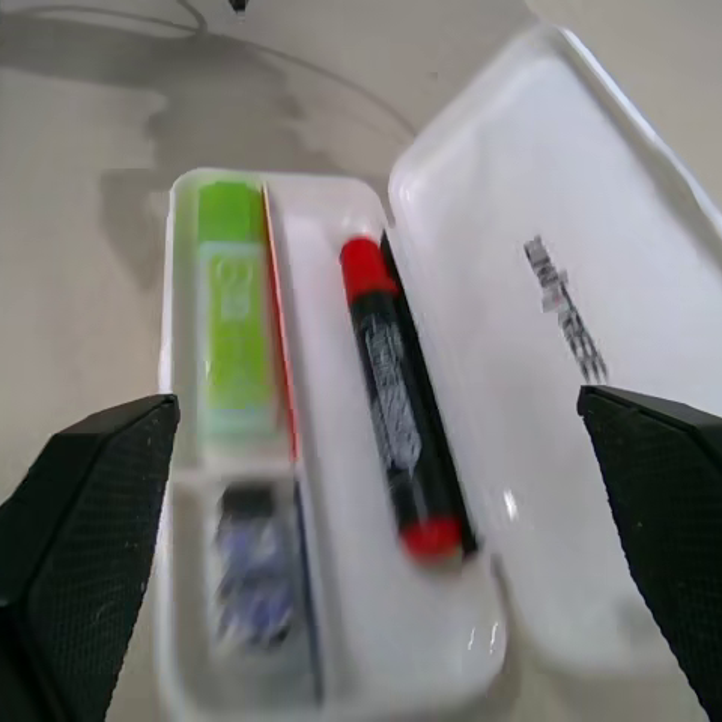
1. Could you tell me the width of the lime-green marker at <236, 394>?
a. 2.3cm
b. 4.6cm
a
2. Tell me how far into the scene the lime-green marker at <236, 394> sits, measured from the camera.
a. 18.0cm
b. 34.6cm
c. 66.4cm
a
